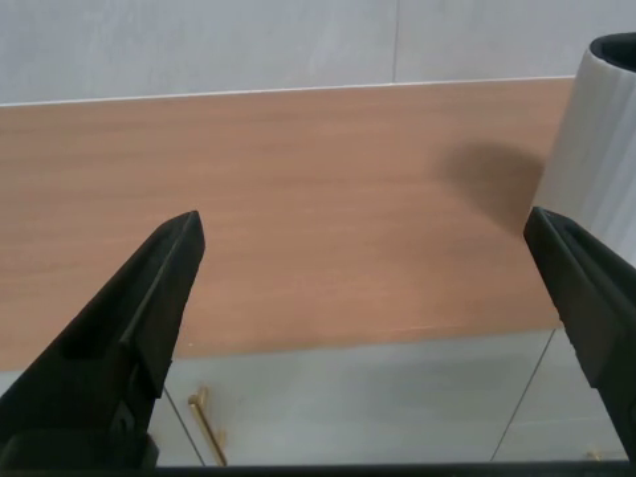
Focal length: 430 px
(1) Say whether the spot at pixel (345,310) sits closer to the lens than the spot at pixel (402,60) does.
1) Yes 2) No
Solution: 1
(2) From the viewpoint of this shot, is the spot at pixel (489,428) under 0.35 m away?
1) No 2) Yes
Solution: 1
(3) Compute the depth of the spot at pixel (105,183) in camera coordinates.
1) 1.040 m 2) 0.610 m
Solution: 2
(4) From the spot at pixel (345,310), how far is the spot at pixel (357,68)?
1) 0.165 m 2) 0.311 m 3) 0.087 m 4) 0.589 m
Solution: 4
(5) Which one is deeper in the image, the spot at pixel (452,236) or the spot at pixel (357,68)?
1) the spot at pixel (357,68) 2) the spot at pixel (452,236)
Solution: 1
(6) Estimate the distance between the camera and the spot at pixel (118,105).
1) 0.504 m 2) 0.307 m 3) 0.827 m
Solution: 3
